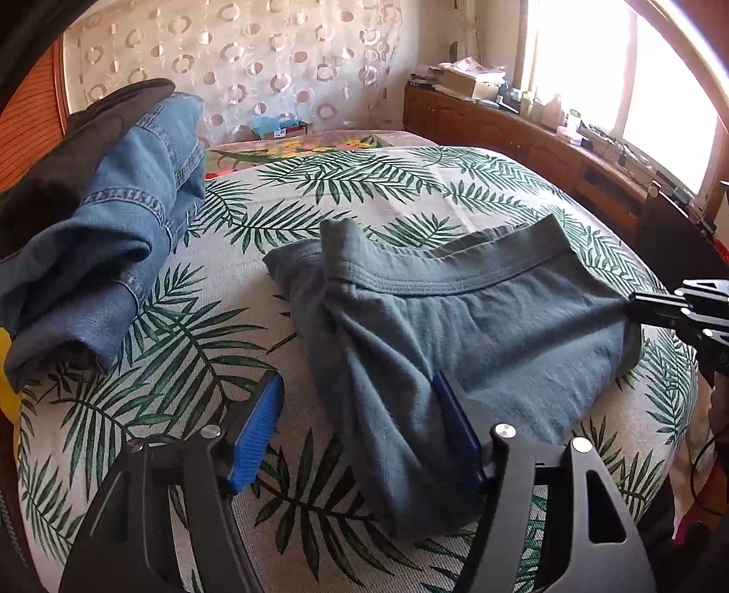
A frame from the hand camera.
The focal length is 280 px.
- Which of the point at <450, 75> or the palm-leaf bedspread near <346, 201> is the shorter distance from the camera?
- The palm-leaf bedspread near <346, 201>, I think.
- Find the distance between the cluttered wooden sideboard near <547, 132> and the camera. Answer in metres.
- About 0.940m.
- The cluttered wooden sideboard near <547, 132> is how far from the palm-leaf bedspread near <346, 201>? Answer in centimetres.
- Best guess: 138.3cm.
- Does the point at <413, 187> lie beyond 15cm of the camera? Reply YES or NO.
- YES
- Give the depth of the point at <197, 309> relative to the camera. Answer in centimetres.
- It's about 15.9cm away.
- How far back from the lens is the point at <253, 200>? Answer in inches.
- It's roughly 9.8in from the lens.
